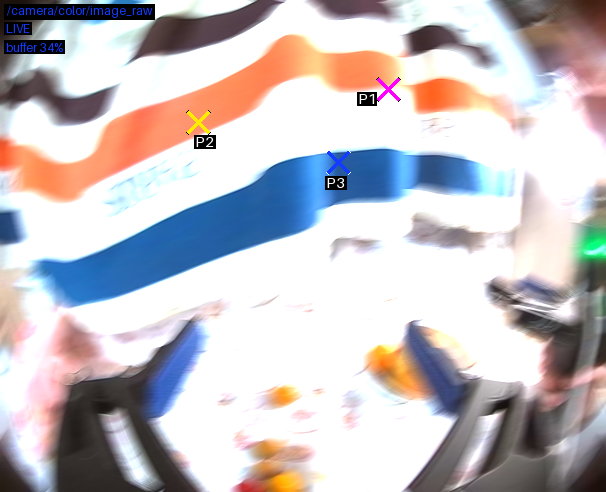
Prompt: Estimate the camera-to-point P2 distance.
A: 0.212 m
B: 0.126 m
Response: A

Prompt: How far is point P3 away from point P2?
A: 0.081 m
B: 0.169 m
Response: B

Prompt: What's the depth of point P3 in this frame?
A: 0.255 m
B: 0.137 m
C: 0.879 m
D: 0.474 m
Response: A

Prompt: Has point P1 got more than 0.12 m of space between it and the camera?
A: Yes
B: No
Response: A

